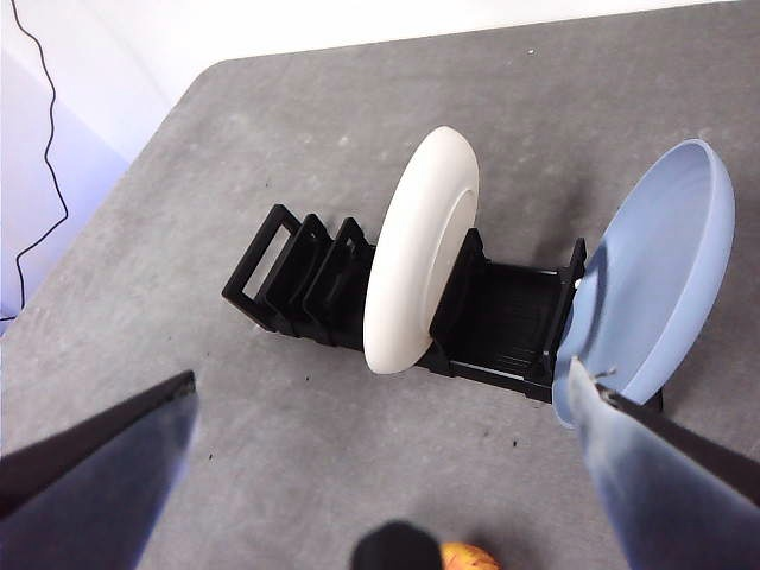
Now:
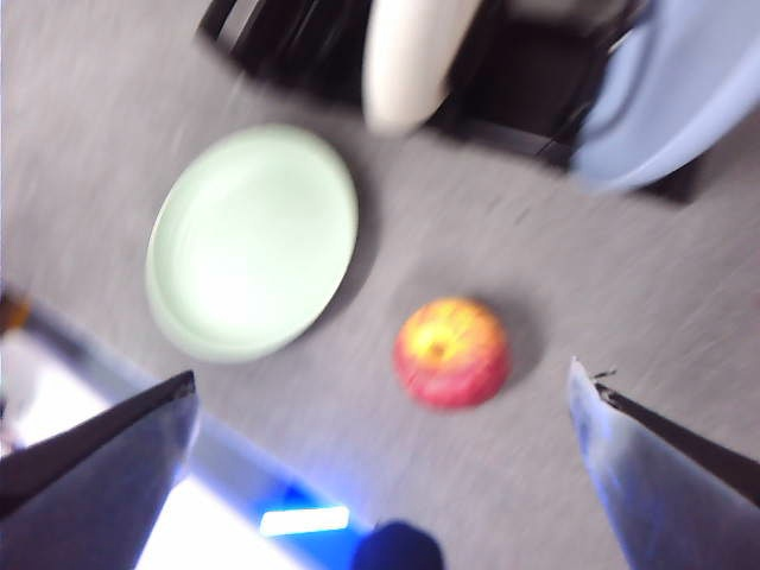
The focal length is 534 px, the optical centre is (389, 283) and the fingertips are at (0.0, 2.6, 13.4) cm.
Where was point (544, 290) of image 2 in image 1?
[542, 523]
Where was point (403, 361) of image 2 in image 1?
out of view
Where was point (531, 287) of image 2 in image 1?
[529, 521]
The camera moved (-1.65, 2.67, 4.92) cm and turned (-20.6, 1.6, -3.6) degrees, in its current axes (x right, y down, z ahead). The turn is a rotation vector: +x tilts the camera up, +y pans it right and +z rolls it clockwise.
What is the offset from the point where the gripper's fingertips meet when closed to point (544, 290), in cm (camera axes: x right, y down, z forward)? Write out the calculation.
Match in image 1: (542, 523)
Lens distortion: small
With the camera's turn undone = (542, 523) rotated by (20.6, -1.6, 3.6) degrees = (505, 323)
Disparity in x = 505 - 544 = -39 px
Pixels from centre = 505 - 389 = 116 px
Depth = (focal length * move right - pixels from centre * move ahead) / disparity = (534 * (-1.65) - 116 * 4.92) / (-39) = (-881.1 - 570.72) / (-39) = -1451.82 / (-39) = 37.2 cm
Right of the camera = (x - centre x) * depth / focal length = (544 - 389) * 37.2 / 534 = 10.8 cm
Down from the camera = (y - centre y) * depth / focal length = (290 - 283) * 37.2 / 534 = 0.5 cm
Offset = (right, down, depth) - fingertips = (10.8, 0.5, 37.2) - (0.0, 2.6, 13.4) = (10.8, -2.1, 23.8) cm
If I closed now, would that point be between the fingertips? no
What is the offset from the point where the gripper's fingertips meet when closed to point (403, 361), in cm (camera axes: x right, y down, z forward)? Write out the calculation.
Match in image 1: out of view, so can't triangulate
Depth by eye: about 33.7 cm
Right of the camera = (x - centre x) * depth / focal length = (403 - 389) * 33.7 / 534 = 0.9 cm
Down from the camera = (y - centre y) * depth / focal length = (361 - 283) * 33.7 / 534 = 4.9 cm
Offset = (right, down, depth) - fingertips = (0.9, 4.9, 33.7) - (0.0, 2.6, 13.4) = (0.9, 2.3, 20.3) cm
If I closed now, would that point be between the fingertips? no
